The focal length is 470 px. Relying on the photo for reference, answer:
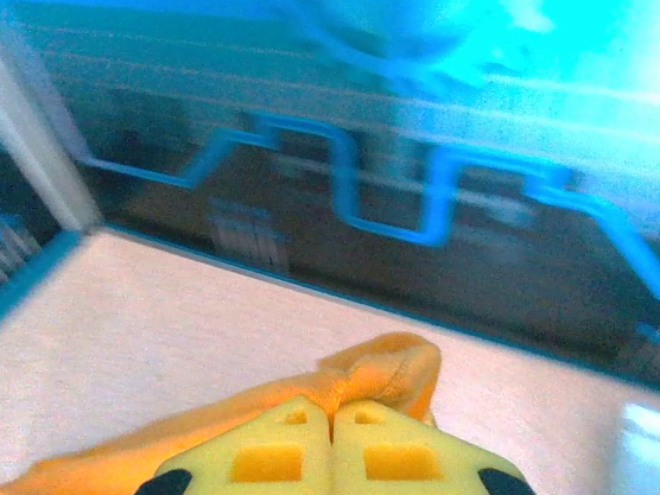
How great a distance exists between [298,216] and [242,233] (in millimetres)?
127

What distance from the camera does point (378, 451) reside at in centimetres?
7.2

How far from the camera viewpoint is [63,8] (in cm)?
54.8

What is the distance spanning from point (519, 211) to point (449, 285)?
0.527ft

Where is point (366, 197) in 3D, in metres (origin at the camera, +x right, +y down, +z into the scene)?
(0.044, -0.061, 0.574)

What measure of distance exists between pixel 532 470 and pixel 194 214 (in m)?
0.591

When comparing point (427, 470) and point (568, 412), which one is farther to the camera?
point (568, 412)

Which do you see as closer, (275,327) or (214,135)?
(214,135)

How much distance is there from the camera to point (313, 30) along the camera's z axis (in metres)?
0.445

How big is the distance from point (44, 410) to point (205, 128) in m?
0.439

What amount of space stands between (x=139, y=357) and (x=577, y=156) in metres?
0.609

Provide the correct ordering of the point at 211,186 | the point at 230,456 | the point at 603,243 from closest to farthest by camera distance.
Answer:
1. the point at 230,456
2. the point at 603,243
3. the point at 211,186

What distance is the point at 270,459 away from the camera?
7.3 cm

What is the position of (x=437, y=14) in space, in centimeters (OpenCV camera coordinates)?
(9.1, -19.8, 39.2)

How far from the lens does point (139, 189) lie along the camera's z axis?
762mm

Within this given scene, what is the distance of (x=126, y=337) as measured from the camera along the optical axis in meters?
0.691

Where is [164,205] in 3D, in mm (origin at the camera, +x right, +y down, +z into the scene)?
(-276, -69, 771)

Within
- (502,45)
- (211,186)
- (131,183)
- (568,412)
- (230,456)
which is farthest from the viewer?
(131,183)

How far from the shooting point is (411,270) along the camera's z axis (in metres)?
0.636

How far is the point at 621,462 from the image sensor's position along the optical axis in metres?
0.524

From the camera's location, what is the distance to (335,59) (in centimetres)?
45.9

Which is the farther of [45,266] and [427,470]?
[45,266]

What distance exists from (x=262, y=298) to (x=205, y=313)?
90 millimetres
